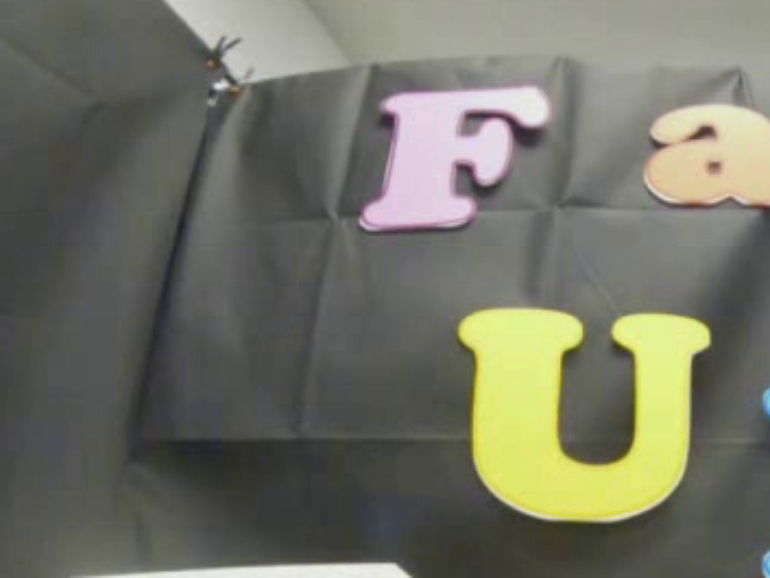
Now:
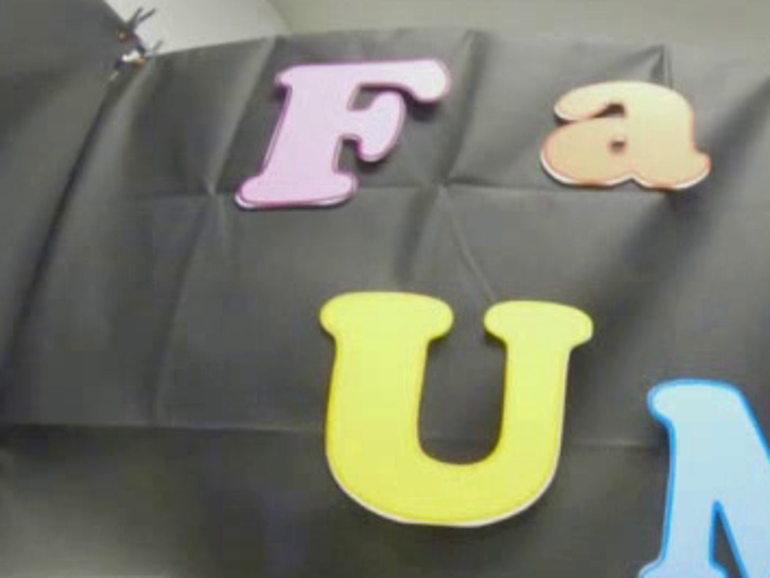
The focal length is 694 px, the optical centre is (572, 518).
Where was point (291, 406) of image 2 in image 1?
[435, 416]
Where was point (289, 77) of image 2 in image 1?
[393, 105]
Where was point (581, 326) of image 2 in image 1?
[700, 335]
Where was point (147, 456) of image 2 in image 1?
[294, 466]
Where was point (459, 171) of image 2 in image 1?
[571, 193]
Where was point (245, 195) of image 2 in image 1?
[368, 218]
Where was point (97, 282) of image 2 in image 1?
[226, 303]
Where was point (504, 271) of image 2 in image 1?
[624, 285]
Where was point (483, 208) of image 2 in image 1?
[597, 228]
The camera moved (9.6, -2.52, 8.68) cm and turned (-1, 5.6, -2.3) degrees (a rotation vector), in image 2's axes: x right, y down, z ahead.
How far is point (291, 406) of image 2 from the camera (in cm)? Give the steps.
In image 1: (435, 416)
Lens distortion: too large to triangulate
Depth by eye ~ 90.3 cm
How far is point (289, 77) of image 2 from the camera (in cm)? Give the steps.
In image 1: (393, 105)
Lens distortion: too large to triangulate
Depth by eye ~ 92.2 cm
